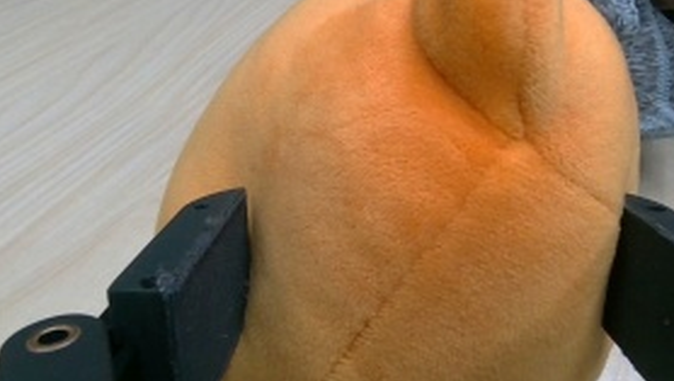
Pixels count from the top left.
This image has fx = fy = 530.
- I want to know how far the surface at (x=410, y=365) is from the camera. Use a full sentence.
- The distance from the camera to the surface at (x=410, y=365) comes out to 78 mm.
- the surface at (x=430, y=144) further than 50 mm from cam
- yes
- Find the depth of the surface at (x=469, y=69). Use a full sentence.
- The distance from the camera to the surface at (x=469, y=69) comes out to 77 mm.
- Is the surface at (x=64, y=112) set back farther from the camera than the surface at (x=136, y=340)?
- yes
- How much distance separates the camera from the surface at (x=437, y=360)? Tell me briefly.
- The surface at (x=437, y=360) is at a depth of 78 mm.
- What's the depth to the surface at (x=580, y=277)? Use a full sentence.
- The camera sees the surface at (x=580, y=277) at a depth of 80 mm.
